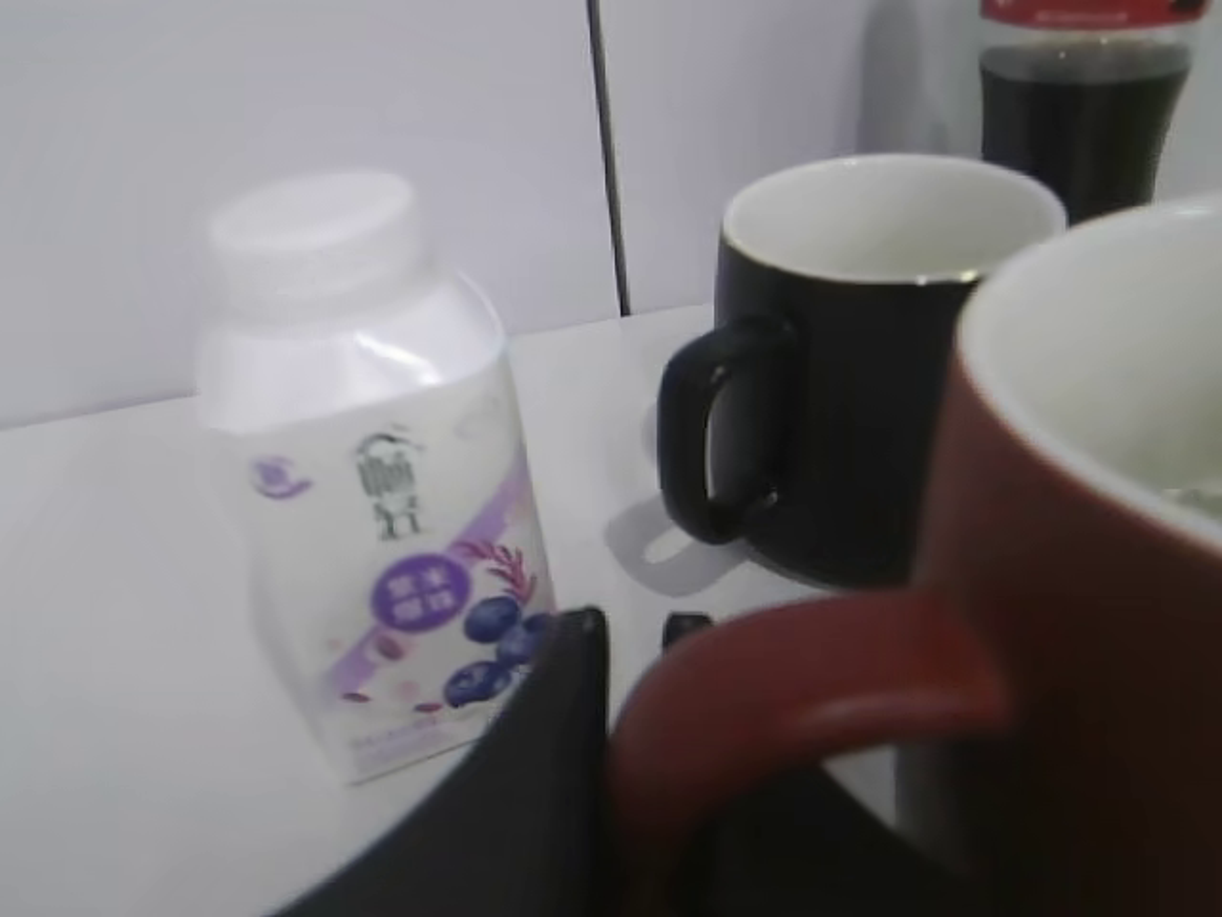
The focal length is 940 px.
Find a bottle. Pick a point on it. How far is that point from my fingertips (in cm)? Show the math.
Where the fingertips would meet: at (633, 704), depth: about 12.0 cm
Bottle: at (358, 405), depth: about 16.2 cm
Ahead = object depth - fingertip depth = 16.2 - 12.0 = 4.2 cm
Right of the fingertips: about -4.6 cm
Down from the fingertips: about -3.9 cm
Straight-line distance = sqrt(ahead^2 + right^2 + down^2) = sqrt(4.2^2 + (-4.6)^2 + (-3.9)^2) = 7.3 cm
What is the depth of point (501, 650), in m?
0.199
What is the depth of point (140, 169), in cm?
31.9
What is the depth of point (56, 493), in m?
0.313
